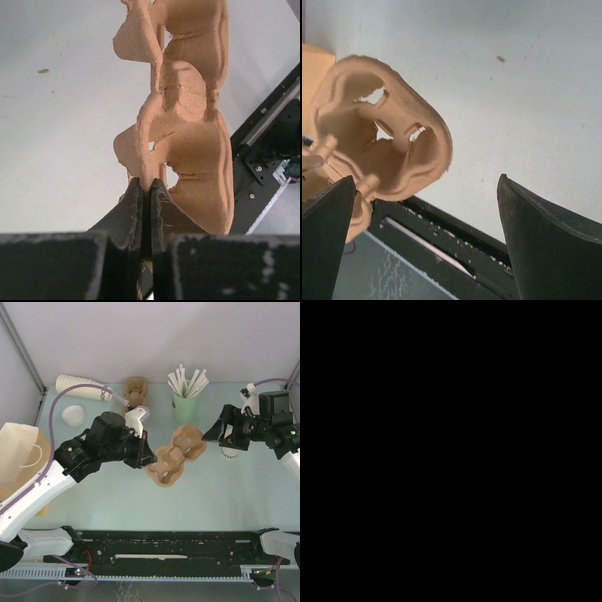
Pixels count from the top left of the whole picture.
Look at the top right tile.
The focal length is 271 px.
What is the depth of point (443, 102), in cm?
47.4
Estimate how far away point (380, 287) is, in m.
0.663
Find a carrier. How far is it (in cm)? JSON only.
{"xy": [379, 150], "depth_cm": 23.2}
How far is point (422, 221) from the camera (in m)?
0.546
